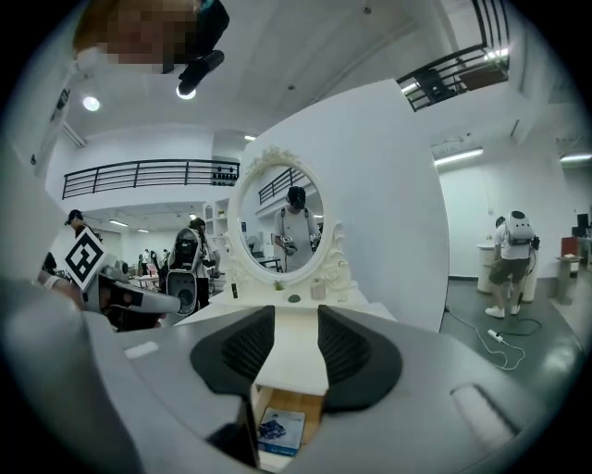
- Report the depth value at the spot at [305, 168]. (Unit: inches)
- 25.0in.
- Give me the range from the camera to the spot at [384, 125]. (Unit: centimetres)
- 59.0cm.
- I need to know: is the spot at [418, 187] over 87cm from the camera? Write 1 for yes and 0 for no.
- 0
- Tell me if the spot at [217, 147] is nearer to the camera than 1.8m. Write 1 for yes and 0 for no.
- 0
